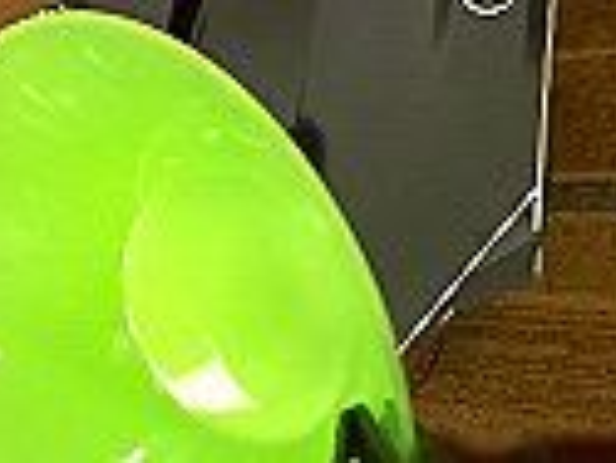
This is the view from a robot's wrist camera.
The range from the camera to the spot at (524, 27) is 0.390 m.
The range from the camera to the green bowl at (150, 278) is 0.175 m.
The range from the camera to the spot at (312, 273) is 0.141 m.
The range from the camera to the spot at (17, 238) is 0.160 m.
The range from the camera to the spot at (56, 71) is 0.133 m.
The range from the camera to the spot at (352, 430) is 0.109 m.
